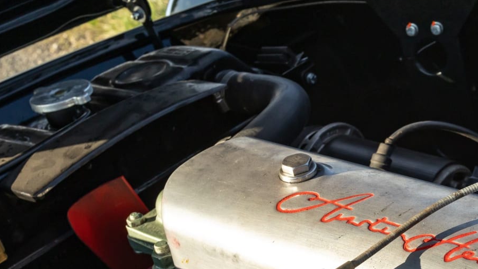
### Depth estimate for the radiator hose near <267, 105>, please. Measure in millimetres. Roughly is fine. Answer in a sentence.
The radiator hose near <267, 105> sits about 1007 mm away.

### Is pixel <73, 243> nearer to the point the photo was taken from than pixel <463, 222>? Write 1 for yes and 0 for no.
0

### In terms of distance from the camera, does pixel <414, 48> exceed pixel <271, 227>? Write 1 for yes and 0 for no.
1

